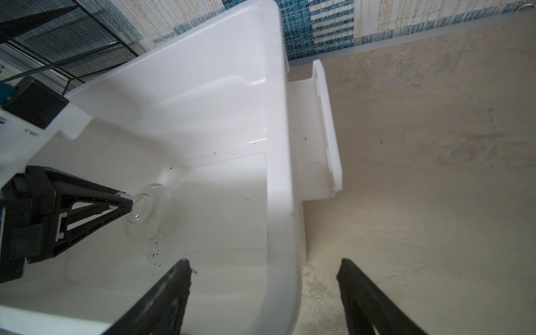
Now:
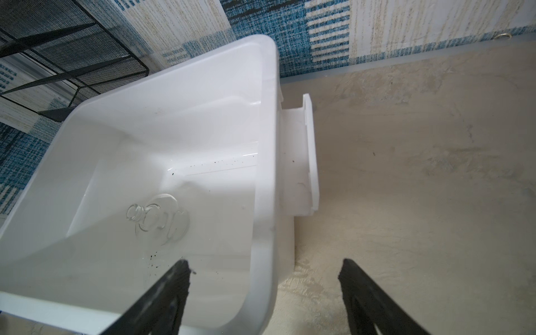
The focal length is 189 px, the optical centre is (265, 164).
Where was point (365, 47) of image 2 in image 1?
[371, 24]
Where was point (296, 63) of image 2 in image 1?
[296, 46]
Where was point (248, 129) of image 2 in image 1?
[244, 118]
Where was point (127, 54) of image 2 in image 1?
[115, 40]
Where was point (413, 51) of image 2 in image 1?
[425, 27]
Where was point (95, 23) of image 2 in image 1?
[77, 6]
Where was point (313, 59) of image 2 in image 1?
[315, 41]
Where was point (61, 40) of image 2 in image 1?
[45, 28]
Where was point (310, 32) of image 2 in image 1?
[311, 9]
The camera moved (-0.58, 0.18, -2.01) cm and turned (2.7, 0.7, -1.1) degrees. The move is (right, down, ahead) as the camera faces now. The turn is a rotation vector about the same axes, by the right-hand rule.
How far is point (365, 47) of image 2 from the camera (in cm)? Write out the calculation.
In image 1: (371, 24)
Lens distortion: small, but non-square pixels can throw off triangulation
Estimated depth ≈ 34.8 cm
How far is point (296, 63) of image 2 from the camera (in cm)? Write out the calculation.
In image 1: (296, 46)
Lens distortion: small, but non-square pixels can throw off triangulation
Estimated depth ≈ 40.2 cm
